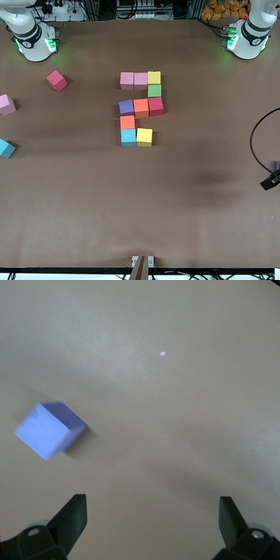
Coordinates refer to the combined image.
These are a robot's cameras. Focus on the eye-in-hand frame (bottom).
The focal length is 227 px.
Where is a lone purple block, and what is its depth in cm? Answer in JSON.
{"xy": [50, 430], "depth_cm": 32.6}
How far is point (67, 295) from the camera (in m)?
0.358
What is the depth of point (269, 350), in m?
0.361
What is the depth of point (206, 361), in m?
0.365
